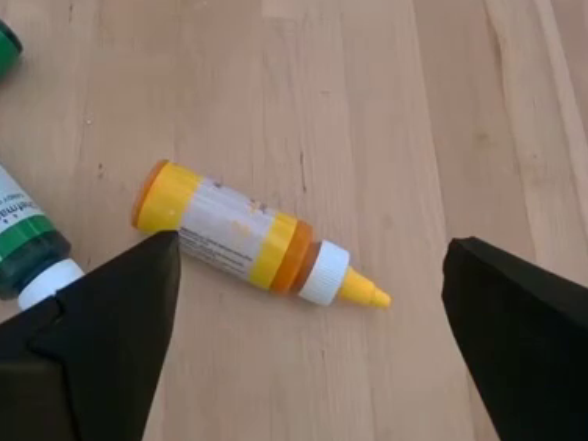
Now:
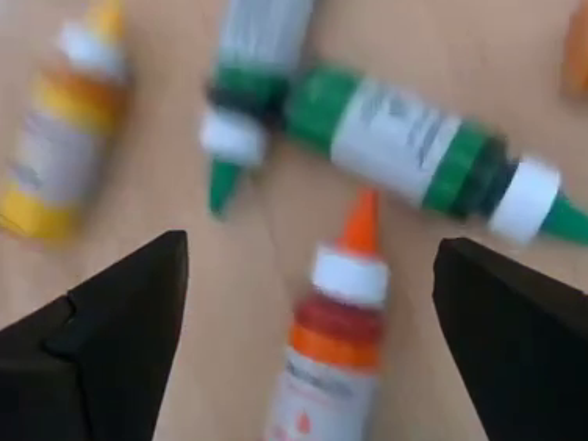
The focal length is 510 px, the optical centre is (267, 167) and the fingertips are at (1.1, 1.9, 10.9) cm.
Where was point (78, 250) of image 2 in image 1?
out of view
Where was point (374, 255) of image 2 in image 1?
out of view
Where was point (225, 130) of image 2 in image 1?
out of view
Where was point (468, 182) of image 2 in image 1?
[12, 256]
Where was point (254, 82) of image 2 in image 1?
out of view
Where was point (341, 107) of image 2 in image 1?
out of view
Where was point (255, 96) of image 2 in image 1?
out of view
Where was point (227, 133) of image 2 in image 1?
out of view
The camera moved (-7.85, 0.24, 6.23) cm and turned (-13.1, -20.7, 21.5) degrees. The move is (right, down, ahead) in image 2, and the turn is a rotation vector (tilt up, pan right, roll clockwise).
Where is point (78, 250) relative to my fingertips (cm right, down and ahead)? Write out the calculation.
In image 1: out of view, so can't triangulate
Estimated depth ~ 24.5 cm
Right of the camera = (x - centre x) * depth / focal length = (78 - 267) * 24.5 / 510 = -9.1 cm
Down from the camera = (y - centre y) * depth / focal length = (250 - 167) * 24.5 / 510 = 4.0 cm
From the fingertips = (right, down, depth) - fingertips = (-9.1, 4.0, 24.5) - (1.1, 1.9, 10.9) = (-10.2, 2.1, 13.6) cm
Would the fingertips close on that exact spot? no
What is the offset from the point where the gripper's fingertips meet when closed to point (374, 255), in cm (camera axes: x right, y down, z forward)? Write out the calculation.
In image 1: out of view, so can't triangulate
Estimated depth ~ 18.6 cm
Right of the camera = (x - centre x) * depth / focal length = (374 - 267) * 18.6 / 510 = 3.9 cm
Down from the camera = (y - centre y) * depth / focal length = (255 - 167) * 18.6 / 510 = 3.2 cm
From the fingertips = (right, down, depth) - fingertips = (3.9, 3.2, 18.6) - (1.1, 1.9, 10.9) = (2.8, 1.3, 7.7) cm
Would the fingertips close on that exact spot? no
